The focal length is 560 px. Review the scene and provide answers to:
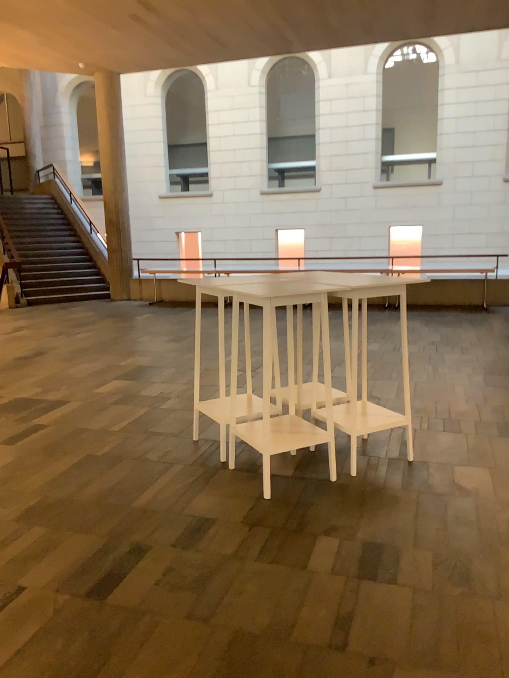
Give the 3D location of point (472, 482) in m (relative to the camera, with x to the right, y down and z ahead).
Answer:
(1.28, 0.88, 3.30)

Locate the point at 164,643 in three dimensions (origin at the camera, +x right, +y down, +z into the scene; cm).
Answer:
(-33, 115, 208)

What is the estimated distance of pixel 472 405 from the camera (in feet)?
15.0

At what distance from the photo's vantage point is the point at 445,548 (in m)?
2.64

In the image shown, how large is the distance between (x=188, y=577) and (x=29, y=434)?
2250 mm

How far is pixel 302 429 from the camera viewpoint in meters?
3.46

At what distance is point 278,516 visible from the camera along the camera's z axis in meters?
3.01

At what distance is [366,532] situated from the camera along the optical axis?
2814 millimetres

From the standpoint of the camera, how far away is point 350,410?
365 centimetres

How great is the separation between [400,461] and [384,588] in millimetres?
1345

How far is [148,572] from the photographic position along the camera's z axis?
2.51 metres

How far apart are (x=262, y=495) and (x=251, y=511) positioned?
0.13m

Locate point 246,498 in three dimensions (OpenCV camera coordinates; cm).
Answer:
(-4, 96, 323)

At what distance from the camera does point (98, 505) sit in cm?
313

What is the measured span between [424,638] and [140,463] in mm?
2129

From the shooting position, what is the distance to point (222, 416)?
3.63 meters

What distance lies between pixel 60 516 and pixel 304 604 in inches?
57.2
